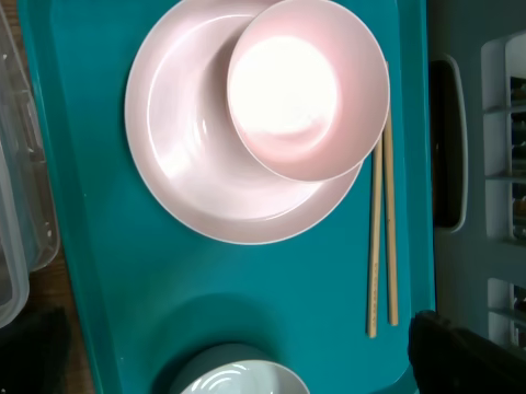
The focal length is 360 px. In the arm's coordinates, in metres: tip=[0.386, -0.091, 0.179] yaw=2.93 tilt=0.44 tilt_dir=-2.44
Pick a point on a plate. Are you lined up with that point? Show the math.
Plate: pixel (248, 207)
Going straight down, the gripper lands at: (172, 217)
Offset right in the image: about 0.058 m
Offset up in the image: about 0.006 m
Image right, in the arm's axes = (cos(yaw), sin(yaw)) = (cos(2.93), sin(2.93)) = (-0.978, 0.210)
Image up, in the arm's axes = (-sin(yaw), cos(yaw)) = (-0.210, -0.978)
Move = offset right * image right + offset up * image up = 0.058 * (-0.978, 0.210) + 0.006 * (-0.210, -0.978) = (-0.058, 0.006) m
Target = tip + move = (0.386, -0.091) + (-0.058, 0.006) = (0.328, -0.085) m
Length of the move = sqrt((-0.058)^2 + 0.006^2) = 0.058 m
Lined up (within 0.02 m)? 0.058 >= 0.02, so no
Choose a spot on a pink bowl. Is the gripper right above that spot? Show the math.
Pink bowl: pixel (309, 70)
Going straight down, the gripper lands at: (172, 217)
Offset right in the image: about 0.106 m
Offset up in the image: about 0.114 m
Image right, in the arm's axes = (cos(yaw), sin(yaw)) = (cos(2.93), sin(2.93)) = (-0.978, 0.210)
Image up, in the arm's axes = (-sin(yaw), cos(yaw)) = (-0.210, -0.978)
Move = offset right * image right + offset up * image up = 0.106 * (-0.978, 0.210) + 0.114 * (-0.210, -0.978) = (-0.128, -0.089) m
Target = tip + move = (0.386, -0.091) + (-0.128, -0.089) = (0.258, -0.180) m
Length of the move = sqrt((-0.128)^2 + (-0.089)^2) = 0.156 m
Lined up (within 0.02 m)? 0.156 >= 0.02, so no
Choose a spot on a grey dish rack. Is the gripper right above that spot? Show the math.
Grey dish rack: pixel (511, 148)
Going straight down, the gripper lands at: (172, 217)
Offset right in the image: about 0.248 m
Offset up in the image: about 0.054 m
Image right, in the arm's axes = (cos(yaw), sin(yaw)) = (cos(2.93), sin(2.93)) = (-0.978, 0.210)
Image up, in the arm's axes = (-sin(yaw), cos(yaw)) = (-0.210, -0.978)
Move = offset right * image right + offset up * image up = 0.248 * (-0.978, 0.210) + 0.054 * (-0.210, -0.978) = (-0.254, -0.001) m
Target = tip + move = (0.386, -0.091) + (-0.254, -0.001) = (0.132, -0.092) m
Length of the move = sqrt((-0.254)^2 + (-0.001)^2) = 0.254 m
Lined up (within 0.02 m)? 0.254 >= 0.02, so no
